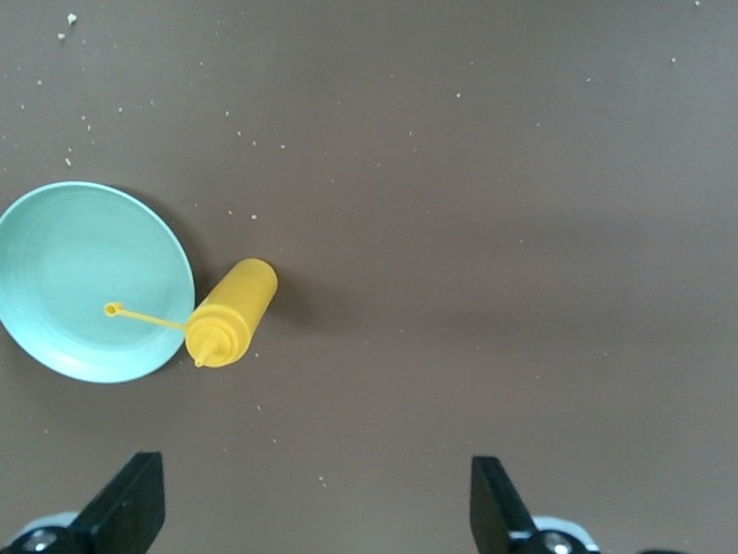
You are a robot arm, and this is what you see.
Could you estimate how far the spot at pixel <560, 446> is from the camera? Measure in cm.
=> It's about 56.0 centimeters away.
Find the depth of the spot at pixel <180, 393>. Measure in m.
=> The depth is 0.544 meters.
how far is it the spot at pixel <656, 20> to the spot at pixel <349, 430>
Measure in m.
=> About 0.475 meters apart.
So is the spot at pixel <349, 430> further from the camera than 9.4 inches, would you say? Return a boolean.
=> true
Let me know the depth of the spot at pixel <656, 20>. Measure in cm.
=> Looks like 44.3 centimeters.
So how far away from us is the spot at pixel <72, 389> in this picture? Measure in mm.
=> Looks like 544 millimeters.
